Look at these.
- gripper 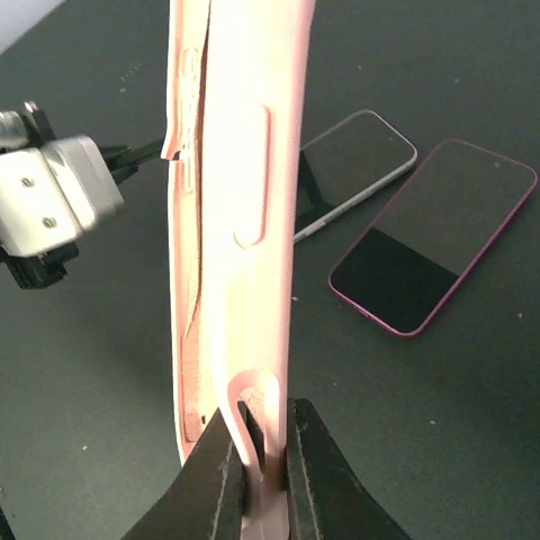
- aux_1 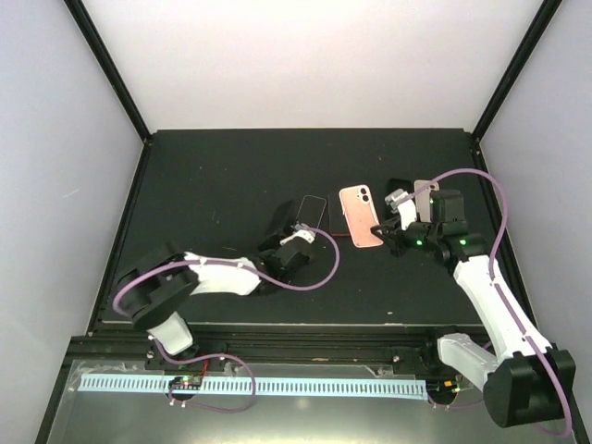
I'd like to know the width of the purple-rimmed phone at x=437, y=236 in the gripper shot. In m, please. 0.073 m
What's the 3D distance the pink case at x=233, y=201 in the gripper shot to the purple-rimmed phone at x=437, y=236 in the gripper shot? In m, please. 0.262 m
